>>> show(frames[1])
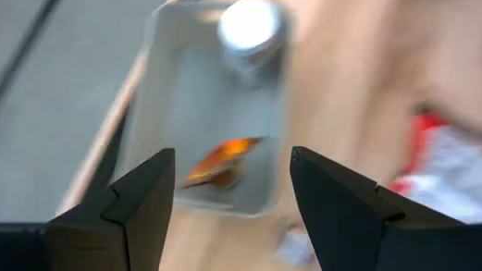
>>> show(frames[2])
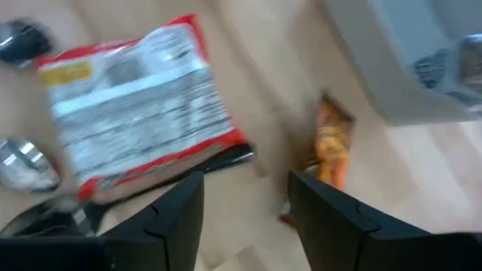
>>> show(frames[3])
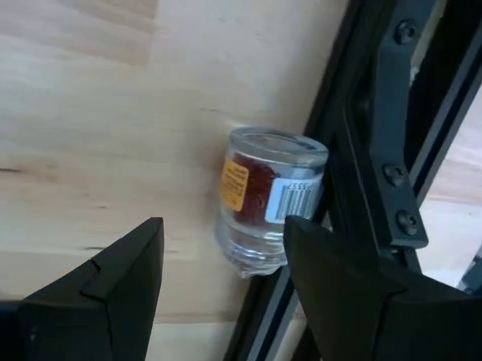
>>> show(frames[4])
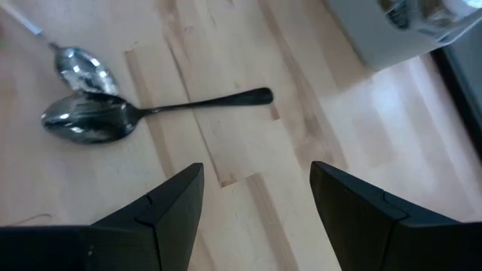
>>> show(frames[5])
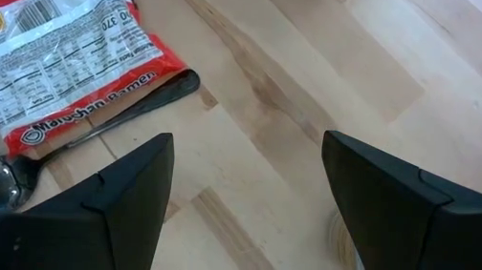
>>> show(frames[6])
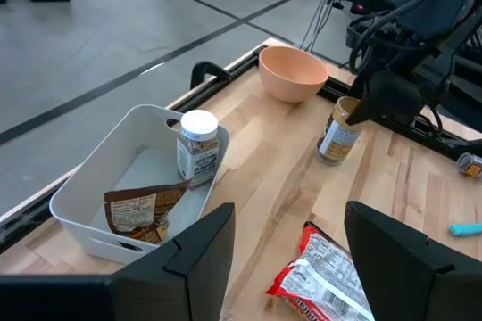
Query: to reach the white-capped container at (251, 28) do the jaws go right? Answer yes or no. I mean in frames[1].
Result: Yes
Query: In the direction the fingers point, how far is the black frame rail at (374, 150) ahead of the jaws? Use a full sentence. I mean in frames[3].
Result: The forward distance from the fingertips along the gripper's pointing direction to the black frame rail at (374, 150) is 0.03 m.
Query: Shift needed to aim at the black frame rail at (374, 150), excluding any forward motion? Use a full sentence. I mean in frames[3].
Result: Centering the claw on the black frame rail at (374, 150) means moving it 0.06 m right and 0.02 m up.
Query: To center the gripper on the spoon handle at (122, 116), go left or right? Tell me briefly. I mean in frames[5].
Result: The spoon handle at (122, 116) lies to the gripper's left.
